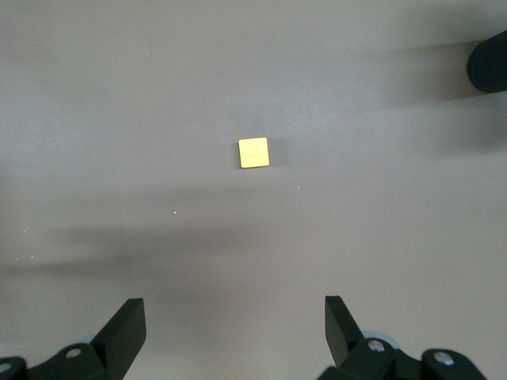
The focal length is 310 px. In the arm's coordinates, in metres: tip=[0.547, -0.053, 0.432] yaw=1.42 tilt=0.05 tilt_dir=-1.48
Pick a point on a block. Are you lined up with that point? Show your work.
Block: pixel (254, 154)
Spot straight below the gripper: (258, 193)
Error right in the image ~ -0.004 m
Error up in the image ~ 0.075 m
Image right, in the arm's axes = (cos(yaw), sin(yaw)) = (cos(1.42), sin(1.42)) = (0.150, 0.989)
Image up, in the arm's axes = (-sin(yaw), cos(yaw)) = (-0.989, 0.150)
Move = error right * image right + error up * image up = -0.004 * (0.150, 0.989) + 0.075 * (-0.989, 0.150) = (-0.075, 0.007) m
Target = tip + move = (0.547, -0.053) + (-0.075, 0.007) = (0.472, -0.046) m
Distance to move = sqrt((-0.075)**2 + 0.007**2) = 0.075 m
Lined up (within 0.02 m)? 0.075 >= 0.02, so no
